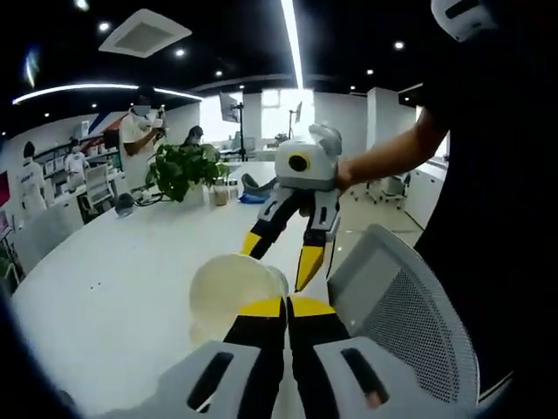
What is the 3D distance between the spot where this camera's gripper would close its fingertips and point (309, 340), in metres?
0.066

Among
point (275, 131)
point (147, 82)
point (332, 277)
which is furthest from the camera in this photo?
point (275, 131)

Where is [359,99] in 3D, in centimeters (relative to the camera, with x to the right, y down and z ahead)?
(233.7, -329.1, 457.4)

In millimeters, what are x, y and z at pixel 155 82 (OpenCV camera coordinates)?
(-3230, -3189, 3012)

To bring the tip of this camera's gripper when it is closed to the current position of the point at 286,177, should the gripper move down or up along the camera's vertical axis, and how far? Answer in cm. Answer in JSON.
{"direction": "up", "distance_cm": 8.9}

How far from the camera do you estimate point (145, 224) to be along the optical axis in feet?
2.036

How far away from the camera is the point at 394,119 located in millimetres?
3902

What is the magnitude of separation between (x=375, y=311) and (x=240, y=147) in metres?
2.281

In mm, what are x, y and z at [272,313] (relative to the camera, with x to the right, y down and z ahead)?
(-5, 55, 85)

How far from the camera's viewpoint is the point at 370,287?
29.0 cm

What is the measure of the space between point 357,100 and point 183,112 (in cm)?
569.3

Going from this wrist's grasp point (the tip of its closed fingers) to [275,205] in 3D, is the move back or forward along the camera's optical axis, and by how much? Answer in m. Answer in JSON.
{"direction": "forward", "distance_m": 0.114}

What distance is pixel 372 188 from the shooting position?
147.52 inches

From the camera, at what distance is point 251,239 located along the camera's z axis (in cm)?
21.3

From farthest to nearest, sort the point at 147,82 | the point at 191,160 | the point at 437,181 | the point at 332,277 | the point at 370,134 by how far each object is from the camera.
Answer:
the point at 370,134, the point at 147,82, the point at 437,181, the point at 191,160, the point at 332,277

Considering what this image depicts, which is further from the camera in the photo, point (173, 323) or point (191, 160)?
point (191, 160)

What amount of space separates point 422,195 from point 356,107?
373.3 cm

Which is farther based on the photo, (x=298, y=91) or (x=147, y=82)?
(x=298, y=91)

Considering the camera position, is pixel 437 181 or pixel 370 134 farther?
pixel 370 134

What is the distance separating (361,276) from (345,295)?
0.061 m

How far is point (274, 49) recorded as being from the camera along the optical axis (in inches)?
108.30

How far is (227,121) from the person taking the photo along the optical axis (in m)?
1.934

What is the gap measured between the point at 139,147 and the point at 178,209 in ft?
2.909

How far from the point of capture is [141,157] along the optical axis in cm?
112.3

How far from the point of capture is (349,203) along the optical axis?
9.942 ft

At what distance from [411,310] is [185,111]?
6895mm

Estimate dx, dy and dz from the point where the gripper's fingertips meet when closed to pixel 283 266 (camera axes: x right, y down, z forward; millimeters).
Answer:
(5, 95, 321)
